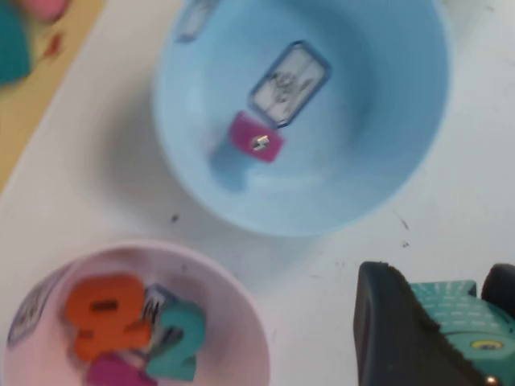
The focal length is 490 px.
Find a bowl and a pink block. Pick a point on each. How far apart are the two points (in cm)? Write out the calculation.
Bowl: pixel (346, 76), depth: about 24.3 cm
Pink block: pixel (249, 133), depth: about 22.5 cm
Difference in the image plane: about 5.6 cm
Depth difference = 24.3 - 22.5 = 1.8 cm
Straight-line distance = sqrt(difference in the image plane^2 + depth difference^2) = sqrt(5.6^2 + 1.8^2) = 5.9 cm
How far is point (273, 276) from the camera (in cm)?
26.7
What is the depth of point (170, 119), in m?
0.22
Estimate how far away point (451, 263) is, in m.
0.27
